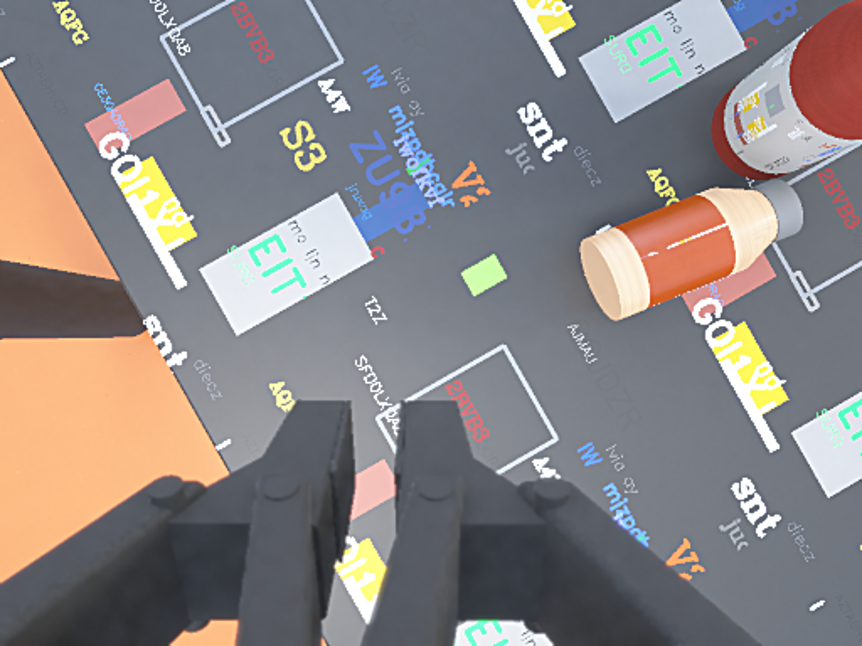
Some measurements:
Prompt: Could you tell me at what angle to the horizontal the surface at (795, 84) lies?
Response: Approximately 90°.

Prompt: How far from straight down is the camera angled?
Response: Approximately 2°.

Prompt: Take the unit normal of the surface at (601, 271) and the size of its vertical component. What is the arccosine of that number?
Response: Approximately 89°.

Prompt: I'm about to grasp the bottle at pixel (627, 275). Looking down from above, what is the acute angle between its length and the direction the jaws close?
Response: Approximately 22°.

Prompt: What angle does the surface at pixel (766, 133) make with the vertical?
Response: Approximately 0°.

